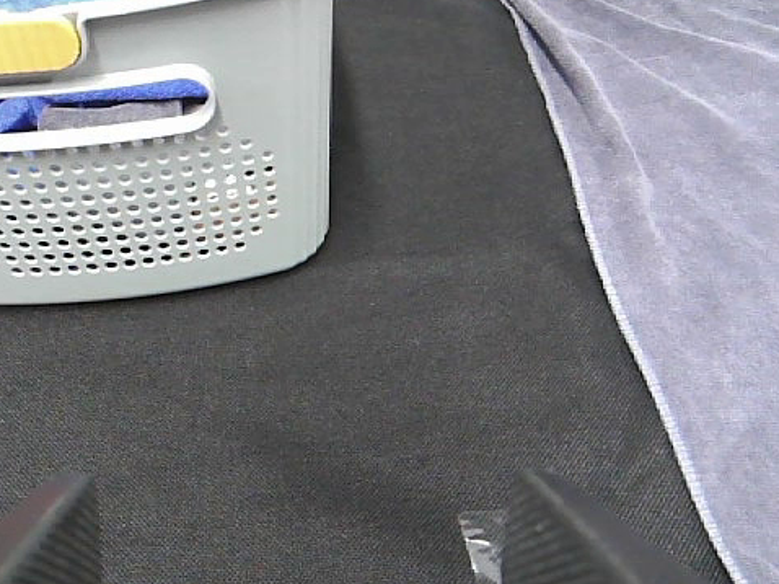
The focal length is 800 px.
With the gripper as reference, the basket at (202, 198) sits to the left.
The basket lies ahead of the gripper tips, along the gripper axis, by 30.7 cm.
